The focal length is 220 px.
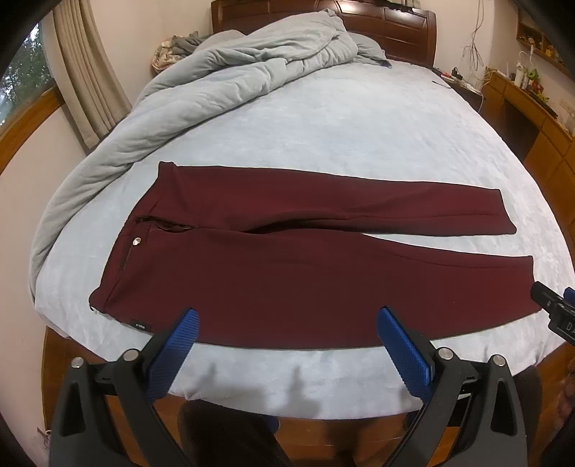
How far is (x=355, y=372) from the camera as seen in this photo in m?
0.226

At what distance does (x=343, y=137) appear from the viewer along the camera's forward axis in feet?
1.718

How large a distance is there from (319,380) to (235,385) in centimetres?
10.6

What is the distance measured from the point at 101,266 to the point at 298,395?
16.00 inches

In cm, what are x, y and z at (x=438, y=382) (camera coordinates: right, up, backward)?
(5.1, -4.9, -4.8)

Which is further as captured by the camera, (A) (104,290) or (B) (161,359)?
(A) (104,290)

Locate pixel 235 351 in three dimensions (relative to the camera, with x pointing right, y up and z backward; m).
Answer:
(-0.068, -0.152, -0.248)

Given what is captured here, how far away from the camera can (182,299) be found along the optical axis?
27.5cm

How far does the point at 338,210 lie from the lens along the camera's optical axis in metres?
0.346

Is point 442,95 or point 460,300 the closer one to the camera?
point 460,300

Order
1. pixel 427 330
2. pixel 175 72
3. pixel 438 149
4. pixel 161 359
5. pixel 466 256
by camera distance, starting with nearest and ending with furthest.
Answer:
pixel 161 359 → pixel 427 330 → pixel 466 256 → pixel 438 149 → pixel 175 72

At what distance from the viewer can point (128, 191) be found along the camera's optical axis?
0.431m

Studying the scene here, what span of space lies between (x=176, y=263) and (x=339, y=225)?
0.847ft

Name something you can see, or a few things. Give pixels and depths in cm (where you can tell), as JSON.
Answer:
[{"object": "curtained window", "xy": [83, 64]}, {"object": "wooden headboard", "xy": [389, 21]}, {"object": "crumpled grey duvet", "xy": [201, 82], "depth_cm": 64.7}, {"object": "bed", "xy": [360, 121], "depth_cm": 57.7}, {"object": "metal button", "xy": [136, 242], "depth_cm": 33.2}]

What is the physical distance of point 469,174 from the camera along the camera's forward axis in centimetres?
42.4

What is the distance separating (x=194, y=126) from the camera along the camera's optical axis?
0.605m

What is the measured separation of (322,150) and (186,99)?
44.6cm

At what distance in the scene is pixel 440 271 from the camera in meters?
0.288
